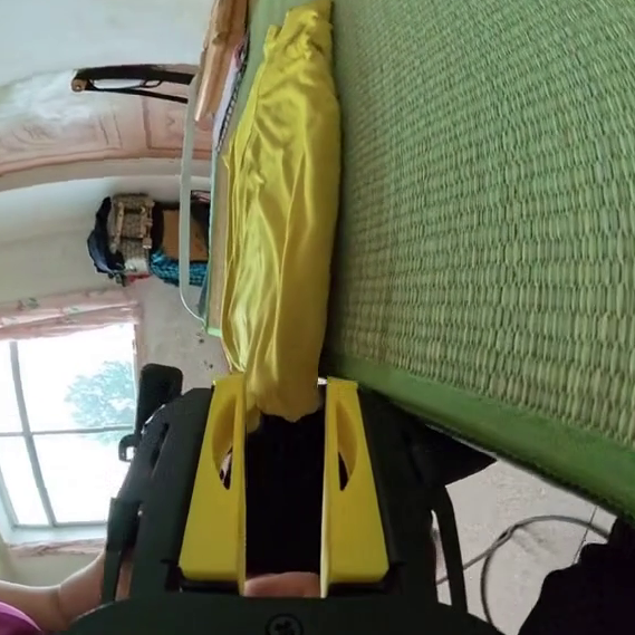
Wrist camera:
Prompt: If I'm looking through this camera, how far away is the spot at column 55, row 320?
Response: 2.2 meters.

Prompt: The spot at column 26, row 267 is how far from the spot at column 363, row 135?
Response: 3.2 meters.

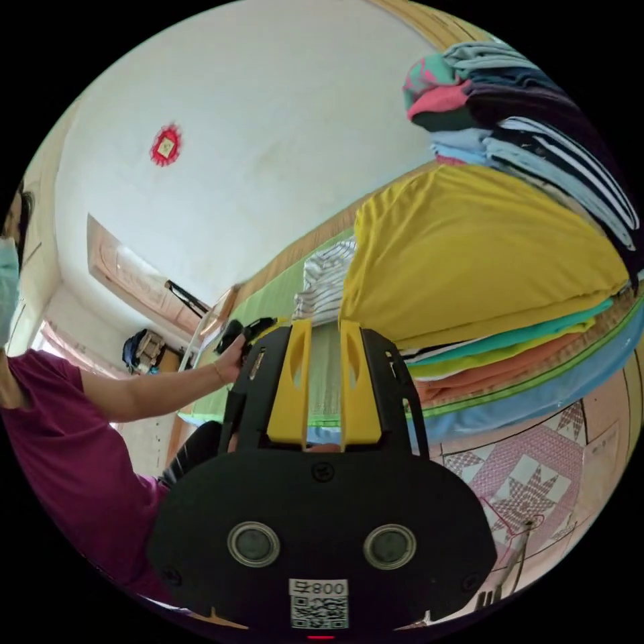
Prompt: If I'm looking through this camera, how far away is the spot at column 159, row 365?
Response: 2.2 meters.

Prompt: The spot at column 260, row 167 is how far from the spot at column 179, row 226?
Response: 0.9 meters.

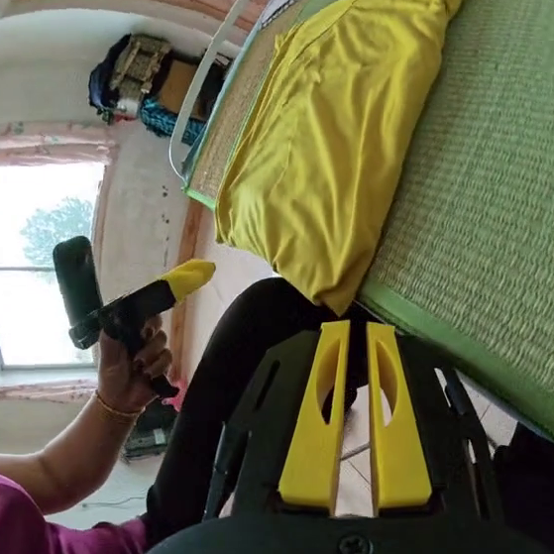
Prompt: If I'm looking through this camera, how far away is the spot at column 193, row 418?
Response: 0.3 meters.

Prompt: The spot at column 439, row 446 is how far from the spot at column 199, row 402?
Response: 0.3 meters.

